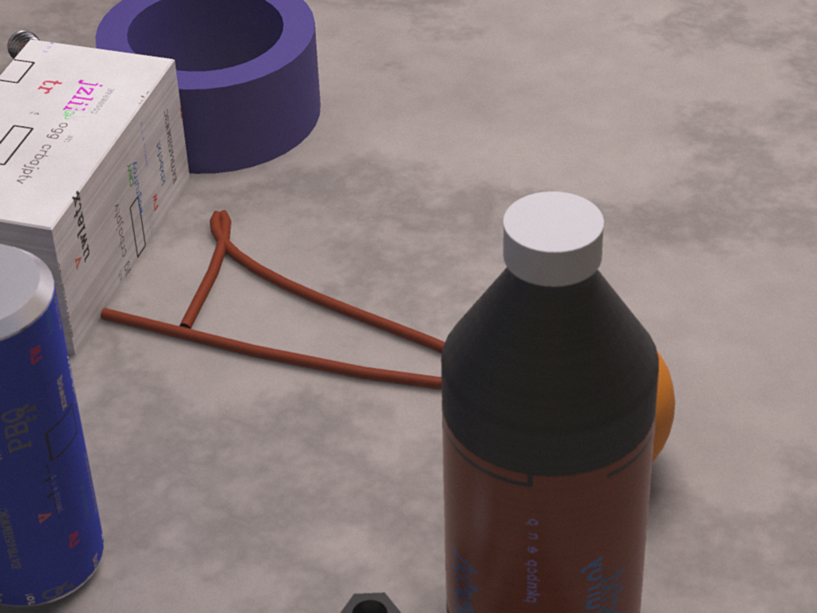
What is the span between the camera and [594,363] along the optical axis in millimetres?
563

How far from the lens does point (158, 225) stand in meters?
0.856

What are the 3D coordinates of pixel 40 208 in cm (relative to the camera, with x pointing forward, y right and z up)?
(75.7, -15.0, 4.0)

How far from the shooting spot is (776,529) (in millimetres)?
702

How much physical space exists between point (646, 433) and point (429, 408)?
18.4 cm

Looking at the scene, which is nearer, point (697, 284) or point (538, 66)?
point (697, 284)

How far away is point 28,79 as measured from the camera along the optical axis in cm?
83.2

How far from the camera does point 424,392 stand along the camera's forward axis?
767 mm

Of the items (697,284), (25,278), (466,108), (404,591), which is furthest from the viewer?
(466,108)

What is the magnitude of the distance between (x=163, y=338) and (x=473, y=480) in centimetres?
24.5

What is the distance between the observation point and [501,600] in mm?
618

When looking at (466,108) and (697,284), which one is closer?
(697,284)

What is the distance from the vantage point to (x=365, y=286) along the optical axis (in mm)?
821

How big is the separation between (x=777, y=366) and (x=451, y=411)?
0.233 m

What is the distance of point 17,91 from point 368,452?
0.236m

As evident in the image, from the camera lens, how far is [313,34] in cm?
89.6

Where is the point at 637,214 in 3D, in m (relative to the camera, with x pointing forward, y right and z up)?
(0.856, 0.106, 0.042)

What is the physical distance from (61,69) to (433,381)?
229 millimetres

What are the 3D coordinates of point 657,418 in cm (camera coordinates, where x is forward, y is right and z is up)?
(68.9, 9.3, -4.2)

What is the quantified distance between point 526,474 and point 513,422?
20 millimetres

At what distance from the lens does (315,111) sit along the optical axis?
916 millimetres

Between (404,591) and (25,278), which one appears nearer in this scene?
(25,278)

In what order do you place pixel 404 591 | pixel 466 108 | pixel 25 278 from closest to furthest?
pixel 25 278 < pixel 404 591 < pixel 466 108
